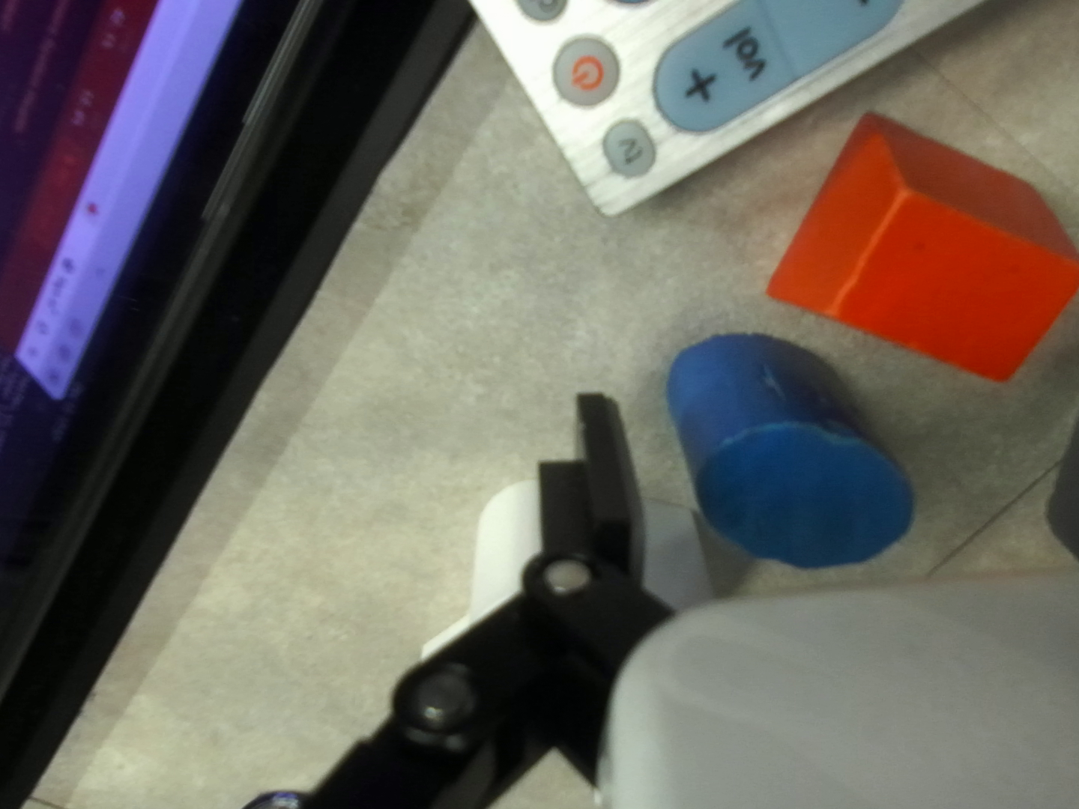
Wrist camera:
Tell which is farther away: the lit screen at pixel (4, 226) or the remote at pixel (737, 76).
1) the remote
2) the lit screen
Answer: 2) the lit screen
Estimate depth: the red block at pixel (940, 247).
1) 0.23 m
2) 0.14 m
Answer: 2) 0.14 m
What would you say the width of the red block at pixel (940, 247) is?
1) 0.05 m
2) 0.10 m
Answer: 1) 0.05 m
